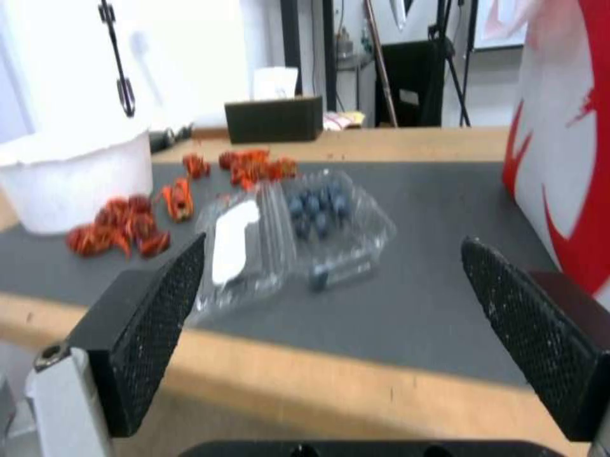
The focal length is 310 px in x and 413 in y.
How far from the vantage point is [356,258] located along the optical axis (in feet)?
1.087

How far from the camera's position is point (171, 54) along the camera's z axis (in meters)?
0.908

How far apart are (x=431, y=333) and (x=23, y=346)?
0.387m

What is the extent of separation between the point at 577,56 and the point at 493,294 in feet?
0.720

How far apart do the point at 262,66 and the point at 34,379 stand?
95.0cm

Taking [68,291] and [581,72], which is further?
[68,291]

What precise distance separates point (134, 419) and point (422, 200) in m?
0.409

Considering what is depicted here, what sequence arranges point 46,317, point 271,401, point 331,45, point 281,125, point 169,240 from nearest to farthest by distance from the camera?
point 271,401 < point 46,317 < point 169,240 < point 281,125 < point 331,45

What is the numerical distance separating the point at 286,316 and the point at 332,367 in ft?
0.203

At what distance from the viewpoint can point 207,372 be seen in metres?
0.232

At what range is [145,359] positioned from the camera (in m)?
0.080

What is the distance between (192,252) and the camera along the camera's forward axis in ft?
0.363

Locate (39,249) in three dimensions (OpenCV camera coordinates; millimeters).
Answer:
(-375, 21, 430)

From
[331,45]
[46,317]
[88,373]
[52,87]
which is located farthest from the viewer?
[331,45]

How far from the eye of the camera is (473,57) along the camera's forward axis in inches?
91.94

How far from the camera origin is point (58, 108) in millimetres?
1099

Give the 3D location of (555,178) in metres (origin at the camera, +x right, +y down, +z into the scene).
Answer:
(0.212, -0.033, 0.260)

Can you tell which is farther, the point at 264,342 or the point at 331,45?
the point at 331,45

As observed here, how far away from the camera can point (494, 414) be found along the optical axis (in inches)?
7.23

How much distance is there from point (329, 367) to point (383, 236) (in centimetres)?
17.0

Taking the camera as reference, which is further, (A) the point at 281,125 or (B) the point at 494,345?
(A) the point at 281,125

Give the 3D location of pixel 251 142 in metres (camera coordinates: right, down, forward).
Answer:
(-0.140, -0.167, 0.788)

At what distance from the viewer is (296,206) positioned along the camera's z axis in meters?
0.392
